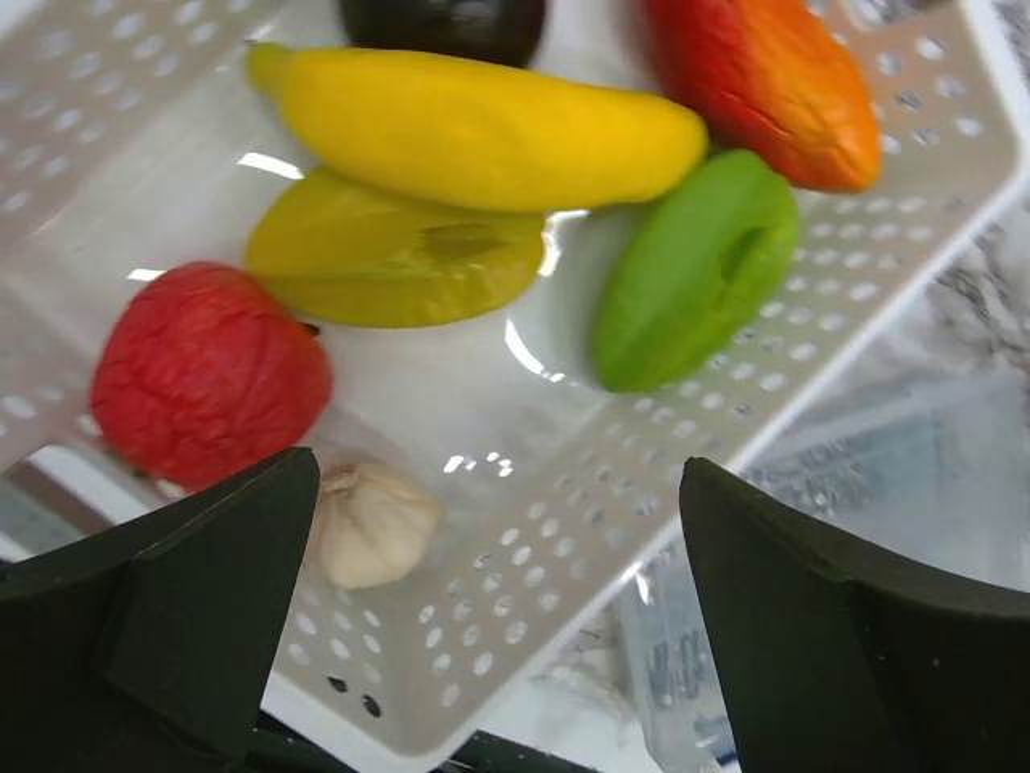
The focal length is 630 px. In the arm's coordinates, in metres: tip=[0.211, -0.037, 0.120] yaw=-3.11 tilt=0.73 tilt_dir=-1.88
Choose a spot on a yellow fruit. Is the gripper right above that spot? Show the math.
Yellow fruit: at (462, 132)
Where the gripper would land: (428, 393)
Error right in the picture ≈ 0.002 m
Error up in the picture ≈ 0.083 m
Picture right, in the arm's axes = (cos(yaw), sin(yaw)) = (cos(-3.11), sin(-3.11)) = (-1.000, -0.032)
Picture up, in the arm's axes = (-sin(yaw), cos(yaw)) = (0.032, -1.000)
Move = error right × picture right + error up × picture up = 0.002 × (-1.000, -0.032) + 0.083 × (0.032, -1.000) = (0.001, -0.083) m
New position = tip + move = (0.211, -0.037) + (0.001, -0.083) = (0.212, -0.120) m
Length of the move = √(0.001² + (-0.083)²) = 0.083 m
Lined up (within 0.02 m)? 0.083 ≥ 0.02, so no
